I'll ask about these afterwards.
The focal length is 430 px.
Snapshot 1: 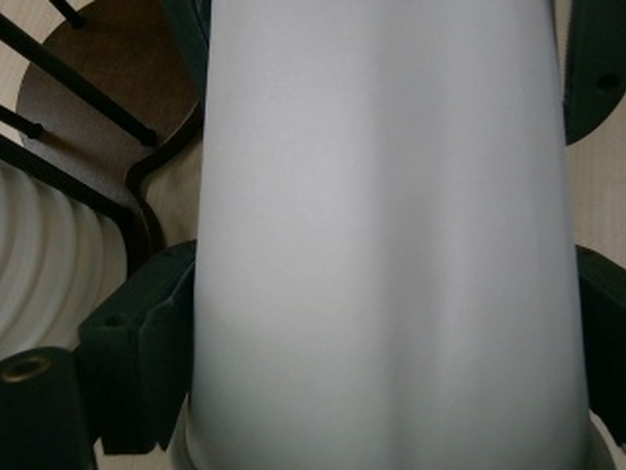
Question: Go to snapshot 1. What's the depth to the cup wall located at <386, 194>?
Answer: Approx. 53 mm.

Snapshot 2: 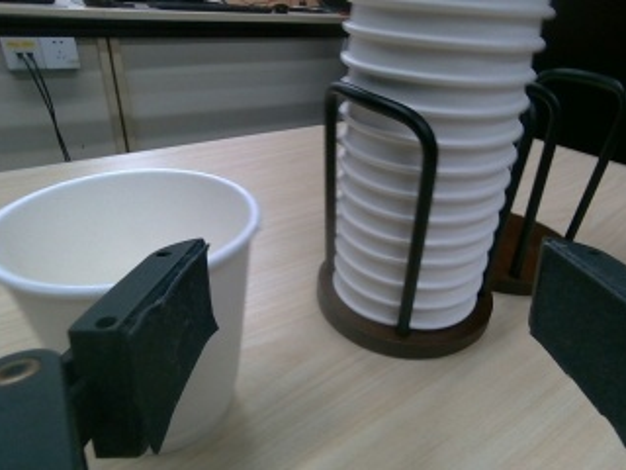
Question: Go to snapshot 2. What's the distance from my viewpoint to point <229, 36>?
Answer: Approx. 1161 mm.

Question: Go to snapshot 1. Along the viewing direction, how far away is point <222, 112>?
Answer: Approx. 65 mm.

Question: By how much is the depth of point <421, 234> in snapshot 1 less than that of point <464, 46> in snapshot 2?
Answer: 100 mm.

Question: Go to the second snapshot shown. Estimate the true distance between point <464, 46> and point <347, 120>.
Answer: Approx. 66 mm.

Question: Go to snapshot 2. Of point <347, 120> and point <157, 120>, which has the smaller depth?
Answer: Point <347, 120>.

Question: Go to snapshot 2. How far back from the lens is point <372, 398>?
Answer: Approx. 201 mm.

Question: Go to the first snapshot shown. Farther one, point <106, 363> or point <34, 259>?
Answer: Point <34, 259>.

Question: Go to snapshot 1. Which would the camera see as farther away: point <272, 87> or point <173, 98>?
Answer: Point <173, 98>.

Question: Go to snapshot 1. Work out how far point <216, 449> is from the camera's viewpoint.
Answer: Approx. 65 mm.

